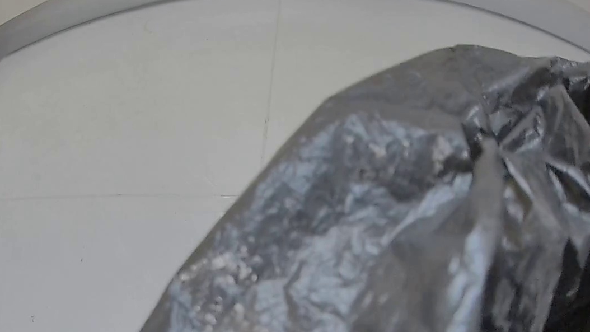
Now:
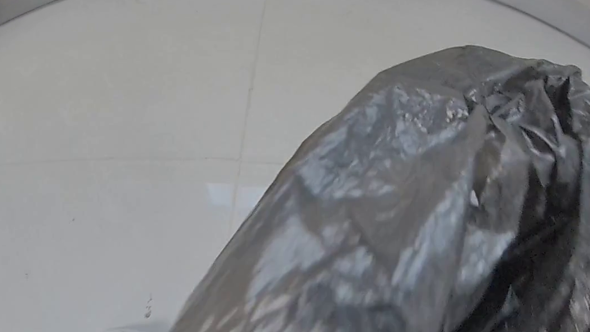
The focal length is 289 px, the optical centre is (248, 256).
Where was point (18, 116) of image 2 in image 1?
[24, 149]
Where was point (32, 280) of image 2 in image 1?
[38, 323]
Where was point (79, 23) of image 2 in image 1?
[86, 53]
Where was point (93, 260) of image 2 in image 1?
[103, 305]
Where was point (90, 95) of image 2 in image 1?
[98, 128]
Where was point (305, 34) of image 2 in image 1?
[320, 61]
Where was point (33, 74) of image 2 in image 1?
[40, 105]
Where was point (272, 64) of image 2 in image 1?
[288, 93]
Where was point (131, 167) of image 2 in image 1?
[142, 205]
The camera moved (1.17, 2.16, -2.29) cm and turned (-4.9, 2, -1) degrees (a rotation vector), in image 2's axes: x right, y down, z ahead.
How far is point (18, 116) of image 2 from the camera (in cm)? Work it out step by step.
Same point in image 1: (24, 149)
Lens distortion: too large to triangulate
Depth ≈ 40.0 cm
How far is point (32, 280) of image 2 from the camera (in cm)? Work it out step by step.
Same point in image 1: (38, 323)
Lens distortion: too large to triangulate
Depth ≈ 33.1 cm
